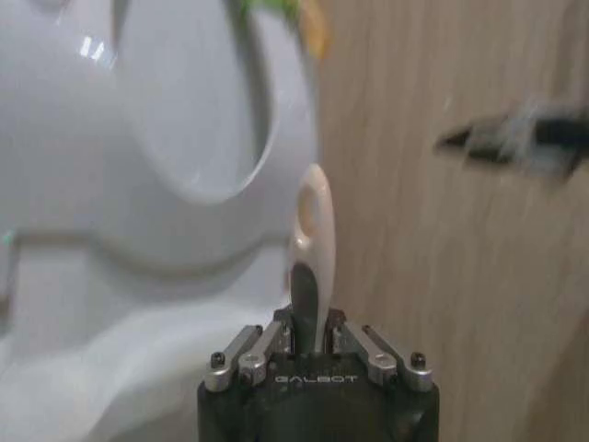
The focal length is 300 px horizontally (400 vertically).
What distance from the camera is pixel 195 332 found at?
371mm

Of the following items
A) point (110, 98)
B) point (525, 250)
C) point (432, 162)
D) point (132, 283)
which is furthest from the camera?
point (432, 162)

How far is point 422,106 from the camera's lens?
66.8 centimetres

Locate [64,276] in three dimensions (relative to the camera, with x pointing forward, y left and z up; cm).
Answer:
(28.0, 21.9, -3.5)

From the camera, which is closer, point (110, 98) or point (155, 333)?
point (110, 98)

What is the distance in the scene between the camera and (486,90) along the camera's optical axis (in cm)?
58.7

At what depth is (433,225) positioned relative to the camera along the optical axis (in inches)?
25.35

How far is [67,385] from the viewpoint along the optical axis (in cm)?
27.3

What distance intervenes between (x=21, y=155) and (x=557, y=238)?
2.368 ft

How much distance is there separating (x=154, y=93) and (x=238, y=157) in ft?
0.42

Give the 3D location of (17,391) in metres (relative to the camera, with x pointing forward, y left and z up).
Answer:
(0.253, 0.237, -0.105)

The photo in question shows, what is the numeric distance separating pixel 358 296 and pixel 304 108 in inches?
16.91

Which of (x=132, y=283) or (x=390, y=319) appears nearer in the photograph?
(x=132, y=283)

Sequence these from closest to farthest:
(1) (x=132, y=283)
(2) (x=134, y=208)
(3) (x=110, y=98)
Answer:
1. (3) (x=110, y=98)
2. (2) (x=134, y=208)
3. (1) (x=132, y=283)

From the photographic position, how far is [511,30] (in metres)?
0.56

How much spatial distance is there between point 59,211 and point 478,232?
65.4 centimetres

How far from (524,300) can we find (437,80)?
1.220 ft

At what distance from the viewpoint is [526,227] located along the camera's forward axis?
0.54 meters

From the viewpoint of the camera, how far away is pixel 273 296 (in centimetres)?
47.1

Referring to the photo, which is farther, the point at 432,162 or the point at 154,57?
the point at 432,162

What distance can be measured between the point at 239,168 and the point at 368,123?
1.403 feet

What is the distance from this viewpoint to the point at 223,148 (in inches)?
17.09

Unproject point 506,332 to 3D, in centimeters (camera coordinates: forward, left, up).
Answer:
(55.7, -39.1, -14.9)
